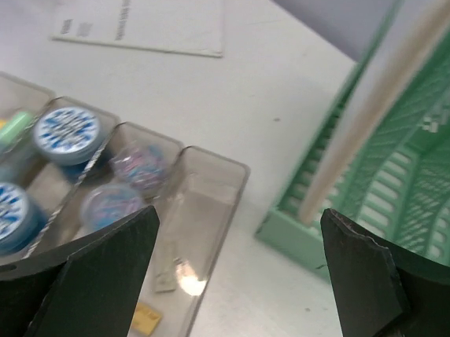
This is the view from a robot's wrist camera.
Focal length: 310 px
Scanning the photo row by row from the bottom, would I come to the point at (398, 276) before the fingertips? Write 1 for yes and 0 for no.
1

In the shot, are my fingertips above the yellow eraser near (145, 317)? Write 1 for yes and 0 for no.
1

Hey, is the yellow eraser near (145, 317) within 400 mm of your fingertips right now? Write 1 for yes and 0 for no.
1

